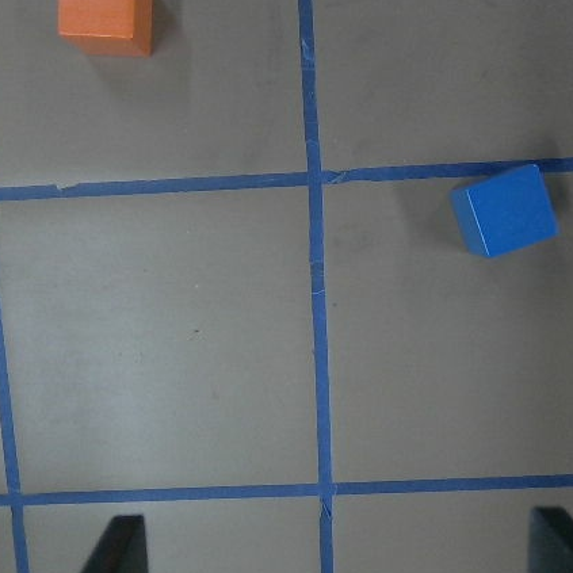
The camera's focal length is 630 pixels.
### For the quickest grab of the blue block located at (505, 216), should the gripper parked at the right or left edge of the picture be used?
Right

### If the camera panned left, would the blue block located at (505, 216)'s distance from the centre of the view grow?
Yes

